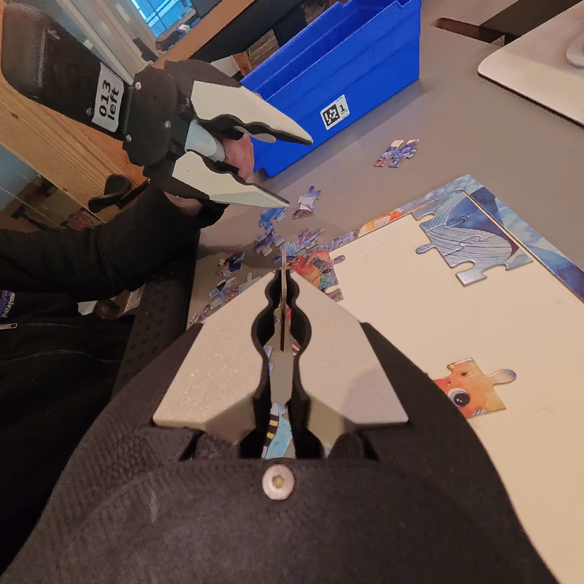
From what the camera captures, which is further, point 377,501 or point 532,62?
point 532,62

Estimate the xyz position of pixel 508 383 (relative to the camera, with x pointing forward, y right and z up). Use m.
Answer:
(0.170, 0.135, -0.057)

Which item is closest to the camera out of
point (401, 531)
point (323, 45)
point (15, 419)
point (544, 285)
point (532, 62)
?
point (401, 531)

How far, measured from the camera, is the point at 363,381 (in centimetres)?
7.4

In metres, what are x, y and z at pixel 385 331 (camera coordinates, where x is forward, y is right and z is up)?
(0.224, 0.077, -0.033)

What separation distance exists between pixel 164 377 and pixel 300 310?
2.01 inches

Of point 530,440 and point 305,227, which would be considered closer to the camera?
point 530,440

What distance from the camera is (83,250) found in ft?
1.304

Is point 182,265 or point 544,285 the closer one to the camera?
point 544,285

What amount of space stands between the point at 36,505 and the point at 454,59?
2.416ft

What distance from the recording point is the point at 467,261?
225mm

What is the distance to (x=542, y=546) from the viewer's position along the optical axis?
0.130m

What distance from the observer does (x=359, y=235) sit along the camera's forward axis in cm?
29.8

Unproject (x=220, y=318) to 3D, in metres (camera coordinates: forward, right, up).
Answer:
(0.096, -0.026, -0.010)

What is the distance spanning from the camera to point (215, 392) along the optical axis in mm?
69

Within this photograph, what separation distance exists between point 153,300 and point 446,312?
376 mm

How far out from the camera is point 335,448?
0.190ft

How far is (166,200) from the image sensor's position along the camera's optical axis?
0.344 m

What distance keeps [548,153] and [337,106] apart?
277 mm

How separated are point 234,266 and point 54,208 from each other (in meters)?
2.745

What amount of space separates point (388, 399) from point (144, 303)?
1.373 feet

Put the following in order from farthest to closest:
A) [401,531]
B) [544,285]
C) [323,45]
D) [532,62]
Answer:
[323,45]
[532,62]
[544,285]
[401,531]

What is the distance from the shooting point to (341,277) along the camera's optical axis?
0.278 metres
